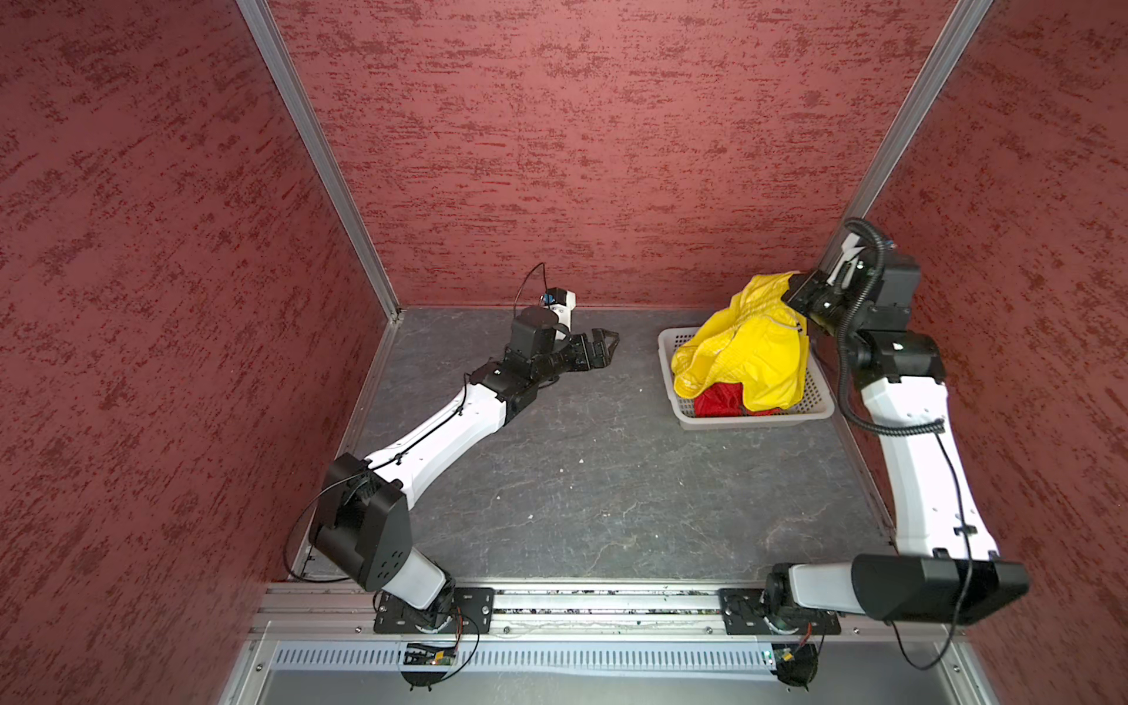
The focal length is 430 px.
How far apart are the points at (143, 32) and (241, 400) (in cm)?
52.1
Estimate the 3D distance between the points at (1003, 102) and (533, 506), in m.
1.08
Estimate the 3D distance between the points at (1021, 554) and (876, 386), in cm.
46.2
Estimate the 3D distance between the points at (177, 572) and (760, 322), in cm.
98.6
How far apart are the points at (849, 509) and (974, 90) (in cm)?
80.3
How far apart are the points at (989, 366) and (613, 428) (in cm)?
68.4
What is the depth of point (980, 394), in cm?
71.8
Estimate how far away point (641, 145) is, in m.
0.90
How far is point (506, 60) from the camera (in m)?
0.78
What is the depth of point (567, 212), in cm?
102.2
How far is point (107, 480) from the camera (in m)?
0.51
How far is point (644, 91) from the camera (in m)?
0.82
